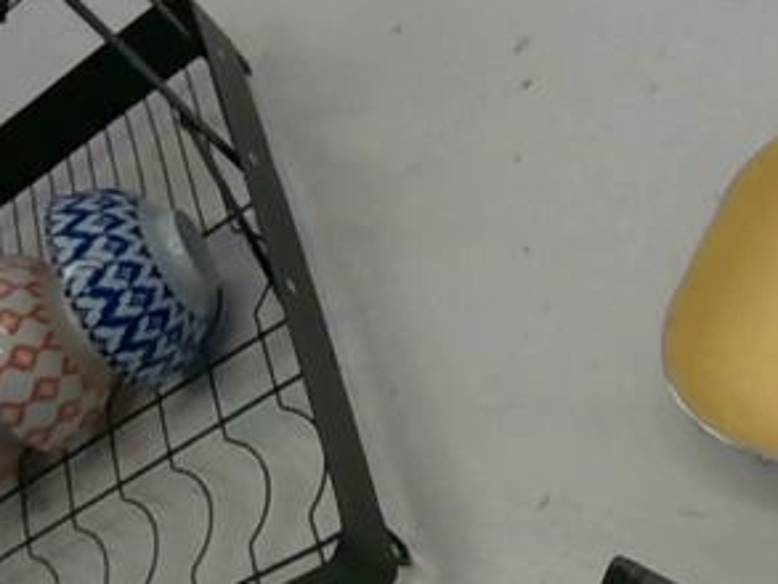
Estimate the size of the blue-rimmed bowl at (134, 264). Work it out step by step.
Actual size: about 10.0 cm
Edge pixels: (102, 190), (178, 374)
Size in the image = sqrt((178 - 102)^2 + (374 - 190)^2) = 199 px
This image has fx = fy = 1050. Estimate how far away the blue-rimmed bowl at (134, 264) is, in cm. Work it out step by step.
Depth = focal length * actual size / size in the image = 1050 * 10.0 / 199 = 52.8 cm
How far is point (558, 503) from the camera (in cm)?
44.1
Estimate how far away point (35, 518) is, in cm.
60.8
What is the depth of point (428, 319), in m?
0.513
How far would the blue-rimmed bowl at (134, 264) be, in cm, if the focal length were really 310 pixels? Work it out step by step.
Depth = focal length * actual size / size in the image = 310 * 10.0 / 199 = 15.6 cm
